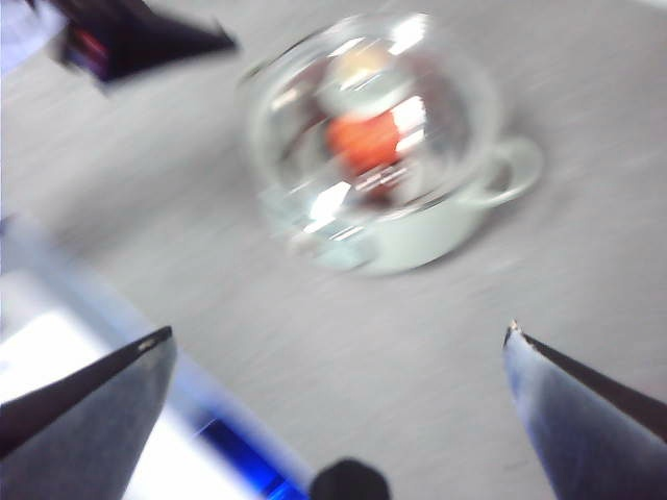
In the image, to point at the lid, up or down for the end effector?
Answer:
Up.
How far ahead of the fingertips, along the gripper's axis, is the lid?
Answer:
33.9 centimetres.
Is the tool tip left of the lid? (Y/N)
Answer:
Y.
